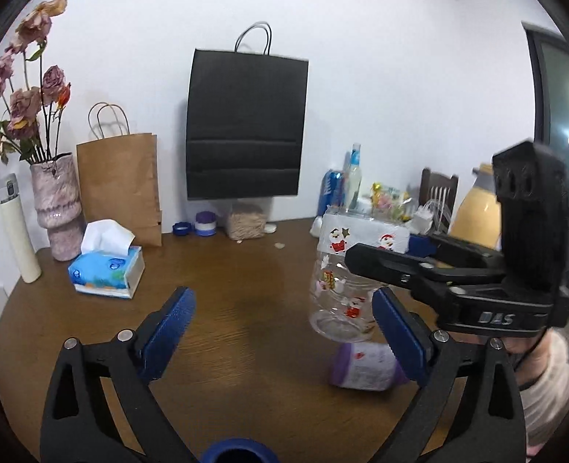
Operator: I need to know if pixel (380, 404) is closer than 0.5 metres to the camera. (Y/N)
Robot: Y
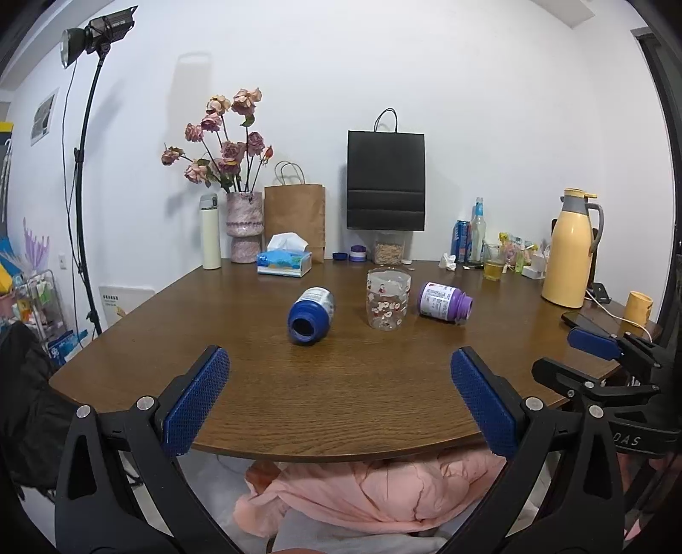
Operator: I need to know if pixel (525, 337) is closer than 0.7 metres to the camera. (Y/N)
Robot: Y
